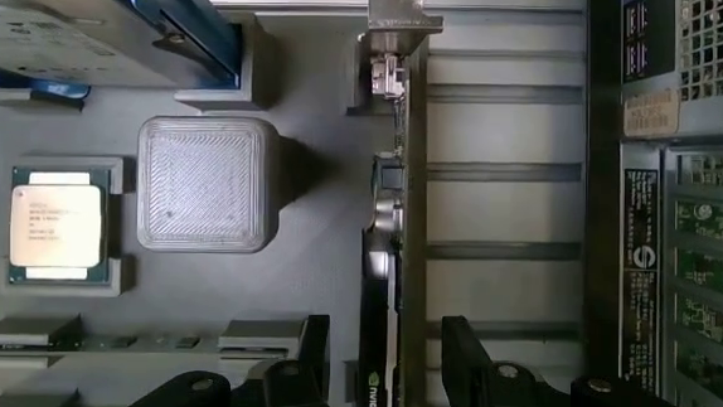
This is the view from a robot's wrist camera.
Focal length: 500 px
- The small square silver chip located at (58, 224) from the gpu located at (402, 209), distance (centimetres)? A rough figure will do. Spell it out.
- Sixteen centimetres
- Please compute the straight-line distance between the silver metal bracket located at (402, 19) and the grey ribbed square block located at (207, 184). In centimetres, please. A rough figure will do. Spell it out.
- Six centimetres
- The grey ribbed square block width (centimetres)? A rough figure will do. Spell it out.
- Three centimetres
